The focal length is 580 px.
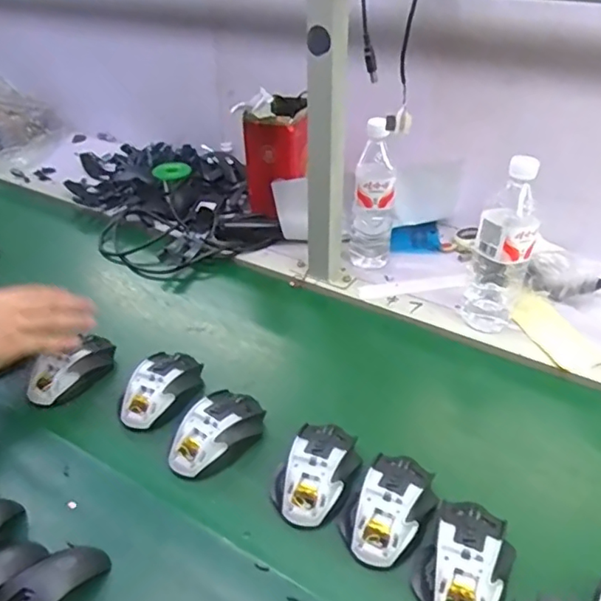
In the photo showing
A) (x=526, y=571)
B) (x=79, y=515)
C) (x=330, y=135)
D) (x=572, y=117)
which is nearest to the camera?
(x=526, y=571)

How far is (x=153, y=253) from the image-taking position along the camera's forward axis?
0.94 metres

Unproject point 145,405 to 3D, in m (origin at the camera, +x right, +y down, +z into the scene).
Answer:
(-0.176, 0.119, 0.653)

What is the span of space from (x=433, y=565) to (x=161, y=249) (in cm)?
63.5

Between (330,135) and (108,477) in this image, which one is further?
(330,135)

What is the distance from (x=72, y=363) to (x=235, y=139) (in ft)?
2.08

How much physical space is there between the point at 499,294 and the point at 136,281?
522 millimetres

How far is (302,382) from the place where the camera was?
786mm

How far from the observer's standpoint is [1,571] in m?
0.48

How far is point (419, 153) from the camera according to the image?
2.973 feet

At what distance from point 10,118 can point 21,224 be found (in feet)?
1.11

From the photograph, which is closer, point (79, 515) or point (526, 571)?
point (526, 571)

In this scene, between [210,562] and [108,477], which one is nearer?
[210,562]

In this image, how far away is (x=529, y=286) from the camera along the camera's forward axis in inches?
32.25

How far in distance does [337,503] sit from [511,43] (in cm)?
65.1

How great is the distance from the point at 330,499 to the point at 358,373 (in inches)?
10.10

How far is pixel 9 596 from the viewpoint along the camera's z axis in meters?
0.46

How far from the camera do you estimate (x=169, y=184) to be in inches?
41.27

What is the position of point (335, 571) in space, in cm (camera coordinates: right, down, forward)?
(3.1, 23.8, 50.6)

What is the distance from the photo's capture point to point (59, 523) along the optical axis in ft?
1.79

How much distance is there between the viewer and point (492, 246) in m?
0.71

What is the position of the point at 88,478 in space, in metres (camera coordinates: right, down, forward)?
(-0.218, 0.184, 0.592)

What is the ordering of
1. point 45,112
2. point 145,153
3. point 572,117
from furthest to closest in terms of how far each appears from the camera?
1. point 45,112
2. point 145,153
3. point 572,117
